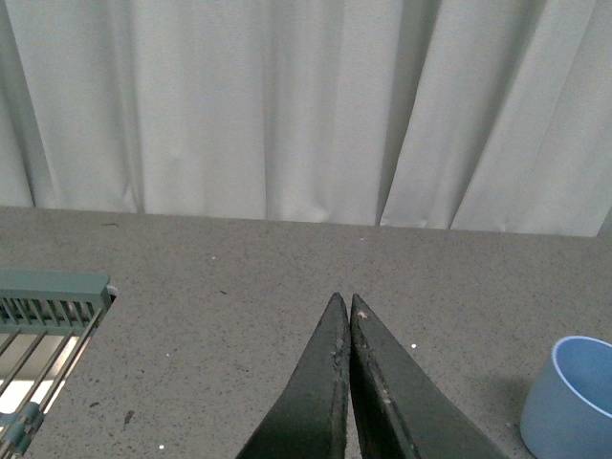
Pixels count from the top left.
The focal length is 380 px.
<question>camera to the spot at pixel <567, 414> distance pls
(A) 0.296 meters
(B) 0.144 meters
(C) 0.071 meters
(D) 0.034 meters</question>
<answer>A</answer>
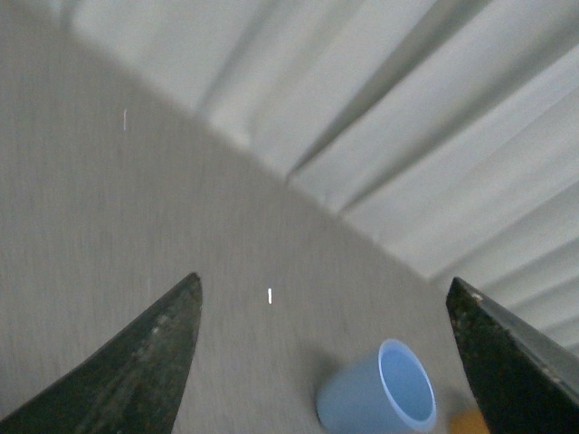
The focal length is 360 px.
<question>camera to the spot at pixel <284, 91> distance pls
(A) 1.056 meters
(B) 0.279 meters
(C) 0.143 meters
(D) 0.543 meters</question>
<answer>D</answer>
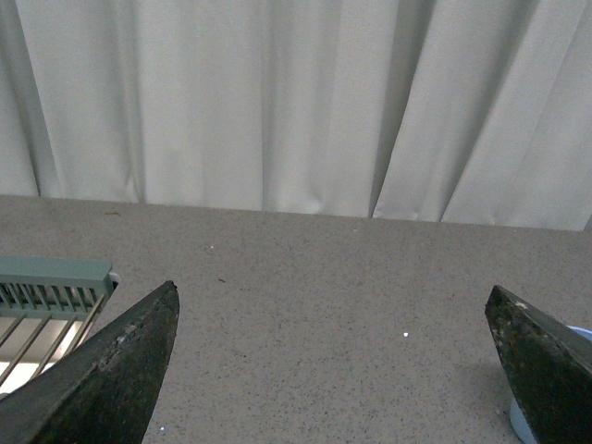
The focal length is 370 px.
<question>camera to the spot at pixel <20, 127> distance pls
(A) 0.586 meters
(B) 0.176 meters
(C) 1.070 meters
(D) 0.321 meters</question>
<answer>A</answer>
